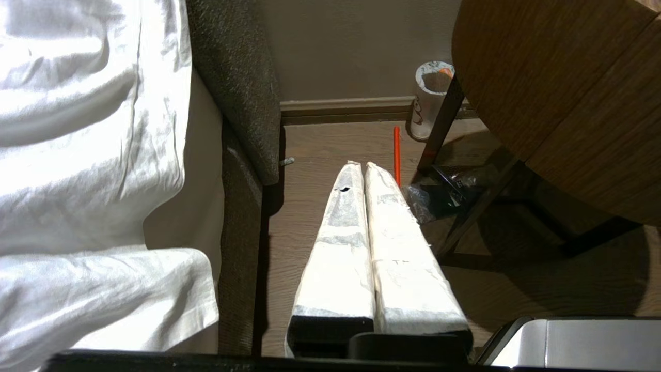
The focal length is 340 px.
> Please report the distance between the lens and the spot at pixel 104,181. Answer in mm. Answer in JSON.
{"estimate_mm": 197}
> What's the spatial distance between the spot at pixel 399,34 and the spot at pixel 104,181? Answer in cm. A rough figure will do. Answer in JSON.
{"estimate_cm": 64}
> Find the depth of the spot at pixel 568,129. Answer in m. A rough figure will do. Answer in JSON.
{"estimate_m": 0.27}
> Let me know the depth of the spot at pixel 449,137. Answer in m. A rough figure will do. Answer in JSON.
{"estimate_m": 0.89}
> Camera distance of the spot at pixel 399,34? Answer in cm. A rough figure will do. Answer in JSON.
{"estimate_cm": 69}
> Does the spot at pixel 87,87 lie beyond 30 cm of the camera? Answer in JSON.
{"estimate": false}
